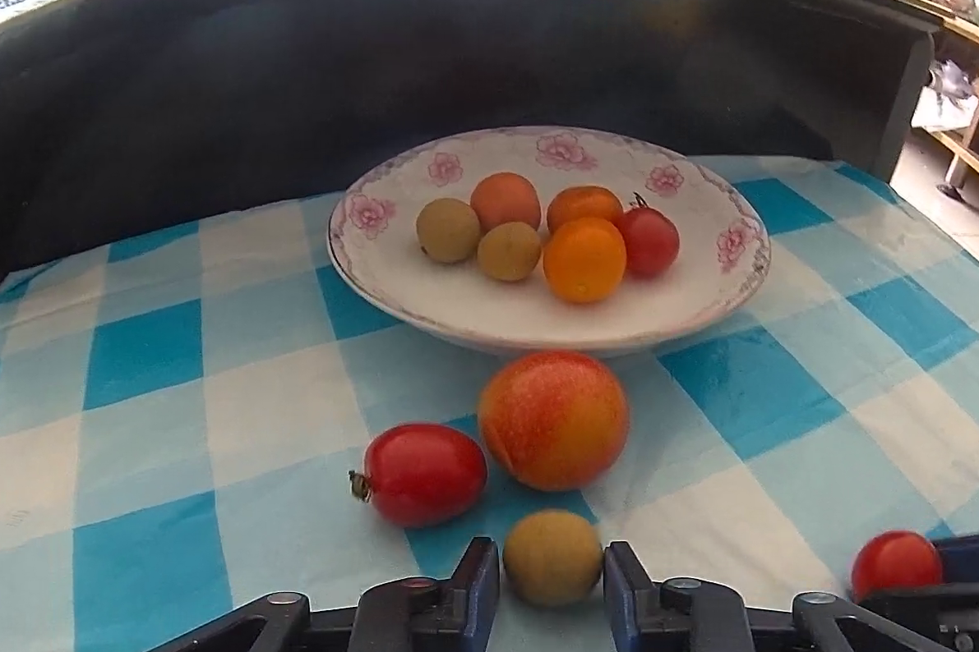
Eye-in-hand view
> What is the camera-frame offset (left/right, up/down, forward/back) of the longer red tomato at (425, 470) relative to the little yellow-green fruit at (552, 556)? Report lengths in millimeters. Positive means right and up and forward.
(-35, 20, 17)
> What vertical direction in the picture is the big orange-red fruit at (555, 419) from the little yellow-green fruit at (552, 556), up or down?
up
